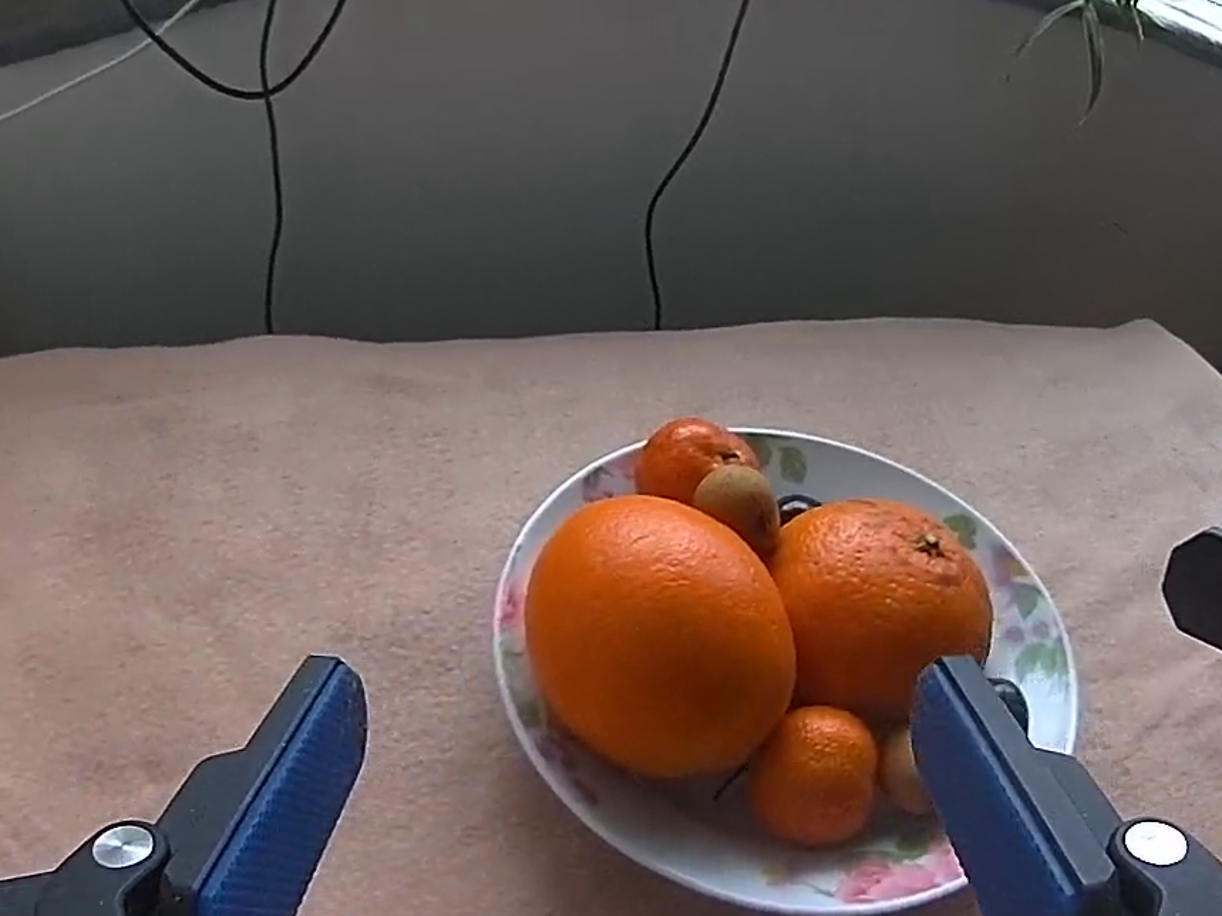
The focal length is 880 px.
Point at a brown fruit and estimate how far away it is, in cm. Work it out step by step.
Position in the image: (730, 494)
Endpoints: (708, 474), (780, 526)
Size in pixels = √((780 − 708)² + (526 − 474)²) = 89 px
Actual size ≈ 2.6 cm
Distance = focal length × actual size ÷ size in pixels = 880 × 2.6 ÷ 89 = 25.7 cm
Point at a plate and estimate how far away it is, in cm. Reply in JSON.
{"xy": [692, 834], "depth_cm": 20.4}
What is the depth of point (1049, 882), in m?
0.07
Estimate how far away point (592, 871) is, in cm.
21.0
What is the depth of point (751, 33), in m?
0.47
